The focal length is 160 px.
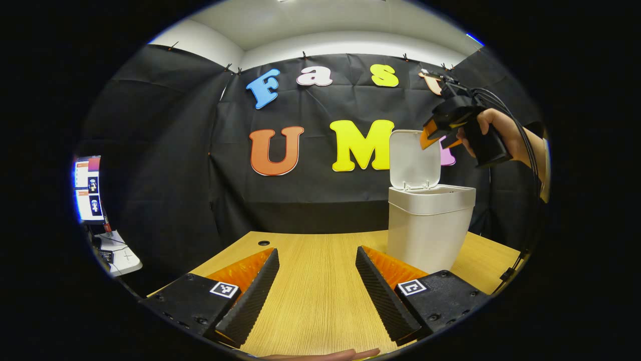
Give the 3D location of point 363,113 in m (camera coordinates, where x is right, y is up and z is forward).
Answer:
(0.233, 0.435, 0.746)

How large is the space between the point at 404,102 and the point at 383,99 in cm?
13.8

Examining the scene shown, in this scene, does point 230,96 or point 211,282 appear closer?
point 211,282

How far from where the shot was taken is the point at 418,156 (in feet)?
1.319

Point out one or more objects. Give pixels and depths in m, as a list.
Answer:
- garbage bin (430, 225): 0.239 m

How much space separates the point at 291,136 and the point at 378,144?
437mm

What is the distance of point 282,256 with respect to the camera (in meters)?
0.497

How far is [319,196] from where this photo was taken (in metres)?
0.746

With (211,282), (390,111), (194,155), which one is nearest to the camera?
(211,282)

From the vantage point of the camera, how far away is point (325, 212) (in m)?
0.746

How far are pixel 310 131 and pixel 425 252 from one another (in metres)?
0.736

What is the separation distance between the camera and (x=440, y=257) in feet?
0.804

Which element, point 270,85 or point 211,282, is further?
point 270,85

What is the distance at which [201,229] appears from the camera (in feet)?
2.007

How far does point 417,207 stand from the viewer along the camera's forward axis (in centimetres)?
25.2

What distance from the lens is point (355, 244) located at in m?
0.587

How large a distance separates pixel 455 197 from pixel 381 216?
21.46 inches

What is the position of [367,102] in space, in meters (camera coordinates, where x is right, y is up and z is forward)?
(0.268, 0.522, 0.742)
